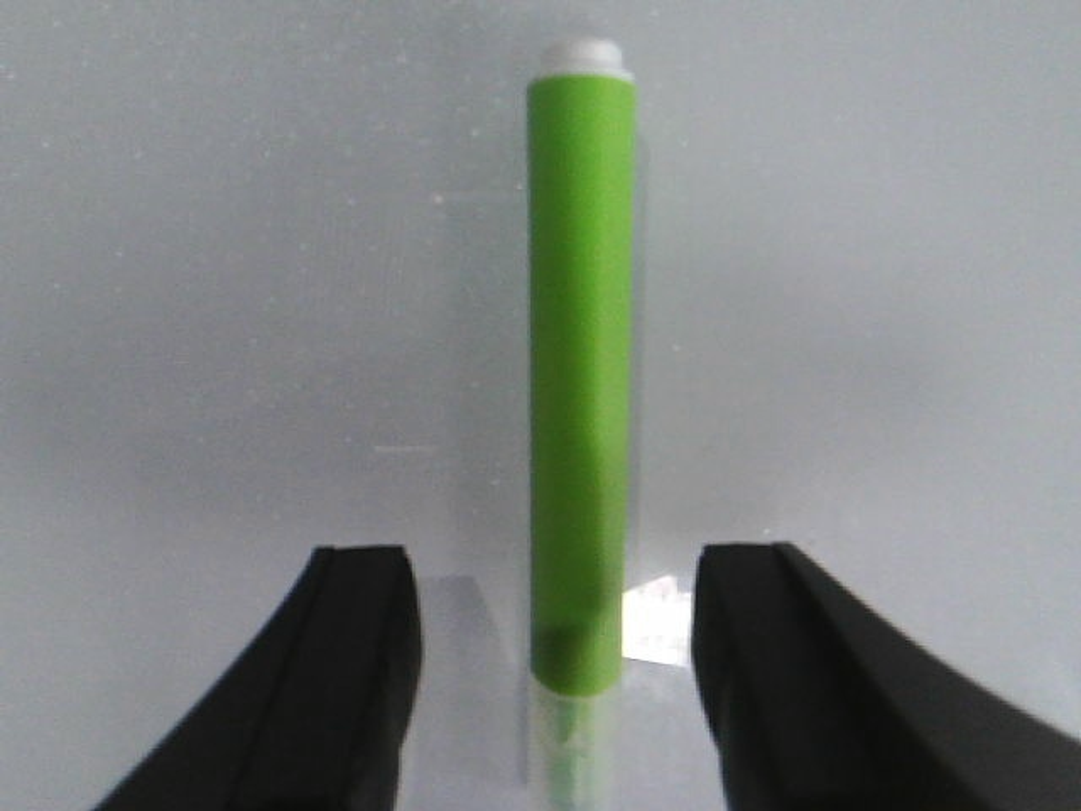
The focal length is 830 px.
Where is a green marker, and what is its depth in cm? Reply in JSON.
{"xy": [583, 92], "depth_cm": 10.9}
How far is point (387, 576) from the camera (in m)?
0.100
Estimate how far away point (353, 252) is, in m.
0.130
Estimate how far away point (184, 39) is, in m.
0.125
